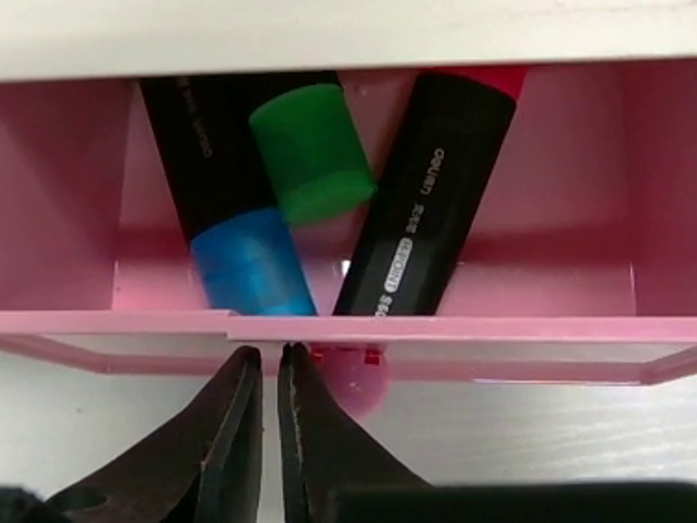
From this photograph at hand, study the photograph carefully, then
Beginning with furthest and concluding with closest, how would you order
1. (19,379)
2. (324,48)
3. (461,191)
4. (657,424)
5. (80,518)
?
1. (19,379)
2. (657,424)
3. (461,191)
4. (324,48)
5. (80,518)

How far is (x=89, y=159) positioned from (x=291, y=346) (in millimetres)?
115

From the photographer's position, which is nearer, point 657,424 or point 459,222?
point 459,222

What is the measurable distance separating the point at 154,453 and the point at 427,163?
132mm

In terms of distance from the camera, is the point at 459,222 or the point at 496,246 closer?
the point at 459,222

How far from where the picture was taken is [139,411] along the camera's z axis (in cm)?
28.1

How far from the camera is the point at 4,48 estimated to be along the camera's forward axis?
5.52 inches

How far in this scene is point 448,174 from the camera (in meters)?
0.201

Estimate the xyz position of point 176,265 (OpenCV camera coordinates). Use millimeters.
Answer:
(-57, 1, 240)

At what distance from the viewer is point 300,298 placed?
0.198 metres

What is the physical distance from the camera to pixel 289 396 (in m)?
0.113

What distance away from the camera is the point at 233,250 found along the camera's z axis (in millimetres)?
196

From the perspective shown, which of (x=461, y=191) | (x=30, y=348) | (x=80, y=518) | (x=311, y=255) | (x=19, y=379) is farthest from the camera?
(x=19, y=379)

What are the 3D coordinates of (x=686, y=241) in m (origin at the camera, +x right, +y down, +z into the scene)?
(0.082, -0.005, 0.182)

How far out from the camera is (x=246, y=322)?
0.138 meters

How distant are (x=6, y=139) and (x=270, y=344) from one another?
81 mm

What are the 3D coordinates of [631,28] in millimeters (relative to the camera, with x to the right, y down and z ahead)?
(49, -40, 129)

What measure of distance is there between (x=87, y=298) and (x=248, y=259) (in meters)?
0.058

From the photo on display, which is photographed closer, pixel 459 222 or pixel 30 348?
pixel 30 348

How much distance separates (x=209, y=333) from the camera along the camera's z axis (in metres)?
0.138

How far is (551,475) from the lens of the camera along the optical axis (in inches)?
10.30

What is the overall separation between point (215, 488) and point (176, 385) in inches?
8.31

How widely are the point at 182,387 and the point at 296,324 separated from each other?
0.159 m
